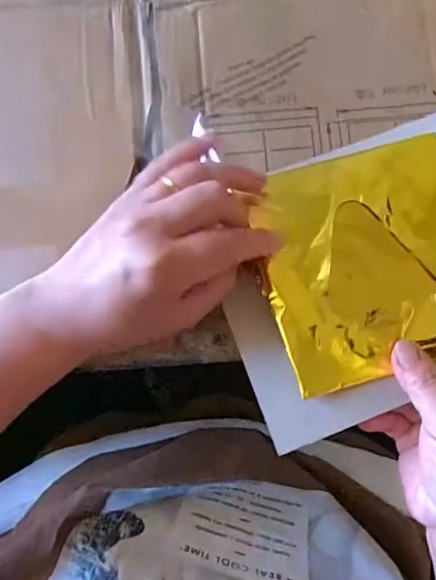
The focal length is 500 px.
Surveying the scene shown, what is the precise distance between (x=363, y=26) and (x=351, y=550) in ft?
1.170

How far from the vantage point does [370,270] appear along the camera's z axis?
0.942 ft

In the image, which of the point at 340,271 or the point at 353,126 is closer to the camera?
the point at 340,271

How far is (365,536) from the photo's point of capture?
0.336 m

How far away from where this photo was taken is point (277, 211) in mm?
296

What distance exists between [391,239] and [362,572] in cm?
21.3

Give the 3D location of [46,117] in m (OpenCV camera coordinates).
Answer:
(-0.110, -0.114, 0.344)

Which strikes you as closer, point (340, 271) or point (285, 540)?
point (340, 271)

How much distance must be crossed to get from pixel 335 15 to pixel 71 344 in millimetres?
276

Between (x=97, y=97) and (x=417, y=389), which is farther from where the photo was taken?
(x=97, y=97)

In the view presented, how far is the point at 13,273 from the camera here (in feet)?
1.058

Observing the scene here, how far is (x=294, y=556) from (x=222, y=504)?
0.058 metres

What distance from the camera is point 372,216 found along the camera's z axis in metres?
0.293

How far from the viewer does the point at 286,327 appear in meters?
0.278

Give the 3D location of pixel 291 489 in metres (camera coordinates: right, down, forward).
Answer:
(0.058, 0.152, 0.371)

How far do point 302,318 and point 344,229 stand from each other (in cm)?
6.1

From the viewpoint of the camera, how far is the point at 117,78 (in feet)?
1.139

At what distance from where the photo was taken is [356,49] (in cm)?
32.9

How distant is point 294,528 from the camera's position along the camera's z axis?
33.0 centimetres

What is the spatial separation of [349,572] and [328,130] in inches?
11.30

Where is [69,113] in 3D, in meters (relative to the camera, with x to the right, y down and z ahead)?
(-0.095, -0.117, 0.345)
